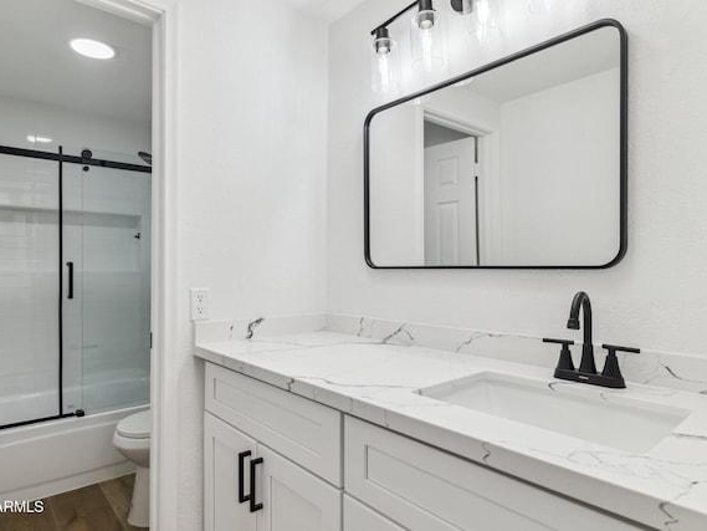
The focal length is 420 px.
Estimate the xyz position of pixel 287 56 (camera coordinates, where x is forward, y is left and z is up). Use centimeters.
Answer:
(188, 29, 92)

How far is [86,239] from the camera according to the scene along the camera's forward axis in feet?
9.89

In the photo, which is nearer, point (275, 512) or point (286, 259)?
point (275, 512)

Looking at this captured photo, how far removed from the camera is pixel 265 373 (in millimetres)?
1203

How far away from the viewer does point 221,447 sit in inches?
56.7

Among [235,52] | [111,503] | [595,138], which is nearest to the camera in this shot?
[595,138]

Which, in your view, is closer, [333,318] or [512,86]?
[512,86]

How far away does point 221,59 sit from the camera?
5.48 feet

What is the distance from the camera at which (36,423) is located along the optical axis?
2311mm

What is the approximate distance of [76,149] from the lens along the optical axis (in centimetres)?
295

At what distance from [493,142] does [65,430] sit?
2.60m

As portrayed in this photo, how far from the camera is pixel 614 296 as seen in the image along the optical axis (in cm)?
109

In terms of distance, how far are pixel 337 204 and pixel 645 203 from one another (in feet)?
4.00

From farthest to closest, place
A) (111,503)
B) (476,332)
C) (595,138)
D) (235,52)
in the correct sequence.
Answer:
(111,503) → (235,52) → (476,332) → (595,138)

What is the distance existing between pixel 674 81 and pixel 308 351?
1.26m

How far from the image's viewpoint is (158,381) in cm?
154

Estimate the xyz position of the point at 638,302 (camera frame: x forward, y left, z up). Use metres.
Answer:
(1.05, -0.70, -0.09)

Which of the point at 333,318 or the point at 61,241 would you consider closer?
the point at 333,318

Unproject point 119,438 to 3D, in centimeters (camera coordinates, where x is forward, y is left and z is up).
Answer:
(203, 112, -83)

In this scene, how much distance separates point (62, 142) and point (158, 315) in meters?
2.14

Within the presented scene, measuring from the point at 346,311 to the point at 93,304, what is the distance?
2143 mm

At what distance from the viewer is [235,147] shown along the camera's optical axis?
1.70 metres

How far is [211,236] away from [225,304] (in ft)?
0.88
